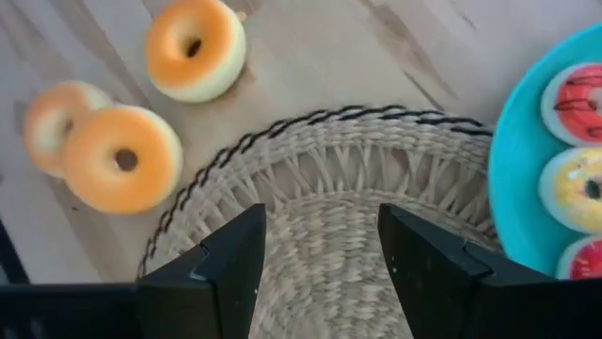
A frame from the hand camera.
Operator: What translation, sideways and vertical only, points the jaws at the teal plate at pixel 536,238? A rough figure will do.
Robot: right: 13 cm, down: 5 cm
Operator: Compute the lateral displacement of the red-iced donut at pixel 571,99 from the center of the fingertips. A rough figure will do.
Robot: right: 15 cm
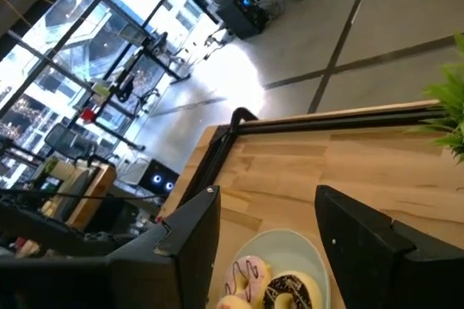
Operator: What translation, sideways and vertical only, points the jaws at the pink donut at pixel 249,275? A rough figure will do.
Robot: left: 1 cm, down: 26 cm
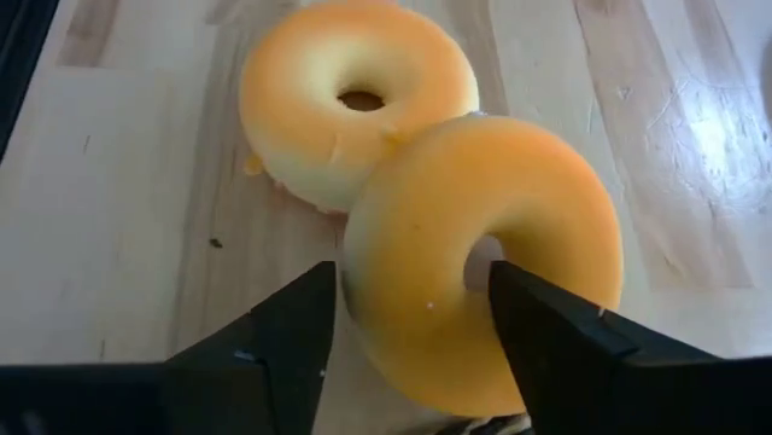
Operator: What translation, sideways and vertical only, points the jaws at the donut at pixel 489,179? A rough figure will do.
Robot: right: 1 cm, up: 3 cm
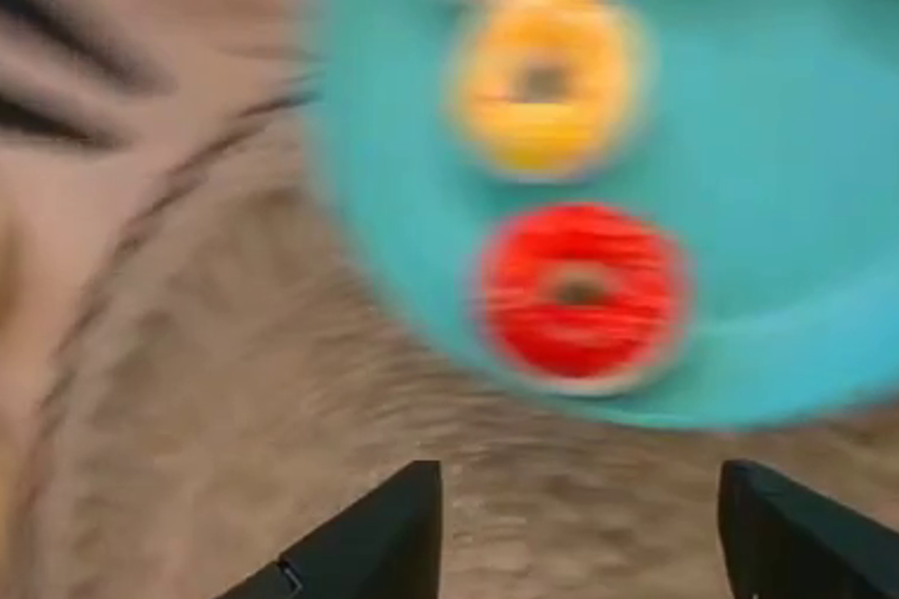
Operator: What translation, sideways and vertical only, points the jaws at the teal plate at pixel 890,153? A rough figure will do.
Robot: right: 7 cm, up: 4 cm
